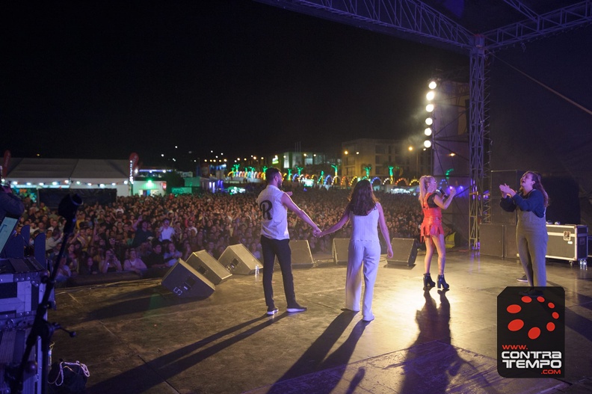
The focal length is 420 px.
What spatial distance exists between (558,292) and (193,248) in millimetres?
7593

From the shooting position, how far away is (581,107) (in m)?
11.2

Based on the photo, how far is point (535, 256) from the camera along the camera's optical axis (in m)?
5.67

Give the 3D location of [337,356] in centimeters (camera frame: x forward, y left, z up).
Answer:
(394, -39, -148)

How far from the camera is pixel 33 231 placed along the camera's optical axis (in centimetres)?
1008

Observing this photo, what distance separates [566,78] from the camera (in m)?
11.6

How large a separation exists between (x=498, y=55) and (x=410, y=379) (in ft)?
40.7

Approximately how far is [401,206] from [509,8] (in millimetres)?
11044

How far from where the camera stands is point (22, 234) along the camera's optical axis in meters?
4.04

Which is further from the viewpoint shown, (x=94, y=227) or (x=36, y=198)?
(x=36, y=198)

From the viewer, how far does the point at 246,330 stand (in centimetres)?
471

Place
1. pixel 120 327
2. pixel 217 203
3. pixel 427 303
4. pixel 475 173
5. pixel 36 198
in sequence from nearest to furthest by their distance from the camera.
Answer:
pixel 120 327 < pixel 427 303 < pixel 475 173 < pixel 217 203 < pixel 36 198

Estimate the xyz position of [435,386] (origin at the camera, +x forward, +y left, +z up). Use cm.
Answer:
(330, -108, -148)

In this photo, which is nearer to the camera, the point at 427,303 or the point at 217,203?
the point at 427,303

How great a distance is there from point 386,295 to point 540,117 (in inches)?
352

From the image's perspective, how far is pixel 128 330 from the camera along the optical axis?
4691 mm

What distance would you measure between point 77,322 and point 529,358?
4726mm

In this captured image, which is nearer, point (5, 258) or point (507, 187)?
point (5, 258)

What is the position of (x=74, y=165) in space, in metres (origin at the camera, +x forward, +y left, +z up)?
(26.80, 14.00, 1.98)

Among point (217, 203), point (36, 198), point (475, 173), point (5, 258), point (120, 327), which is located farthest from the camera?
point (36, 198)

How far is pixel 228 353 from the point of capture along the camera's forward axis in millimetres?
4039

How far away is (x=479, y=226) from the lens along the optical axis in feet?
37.5

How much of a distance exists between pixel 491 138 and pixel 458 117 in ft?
10.0
